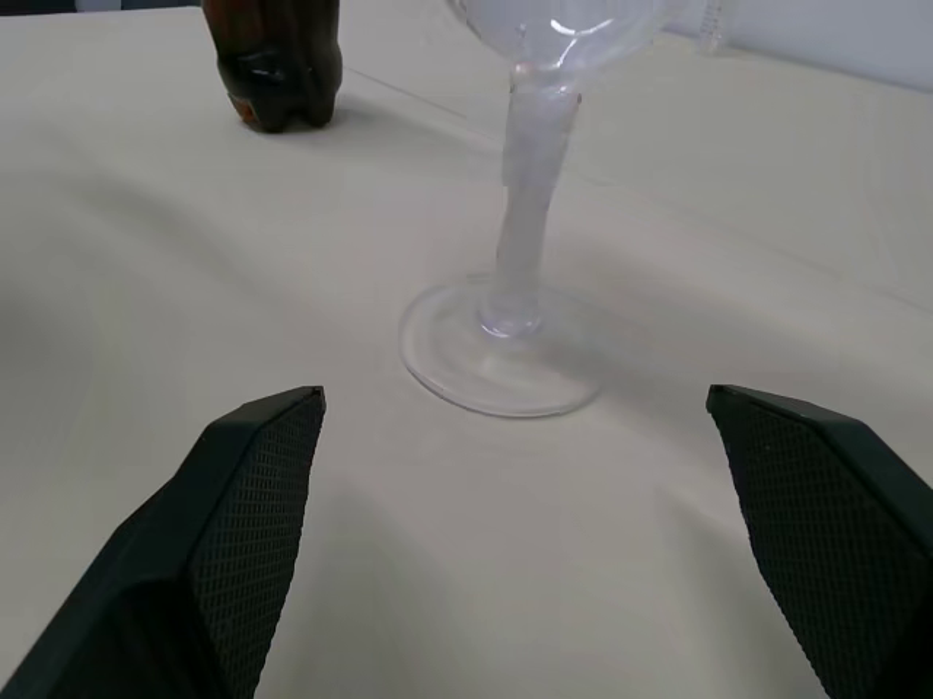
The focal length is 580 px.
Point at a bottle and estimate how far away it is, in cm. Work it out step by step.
Position in the image: (280, 64)
Edge pixels: (219, 66), (341, 66)
Size in the image = 341 - 219 = 122 px
Physical size ≈ 6.4 cm
Distance = focal length · physical size / size in the image = 580 · 6.4 / 122 = 30.4 cm
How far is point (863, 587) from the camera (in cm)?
6.4
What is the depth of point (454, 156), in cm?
31.7
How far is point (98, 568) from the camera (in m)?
0.057
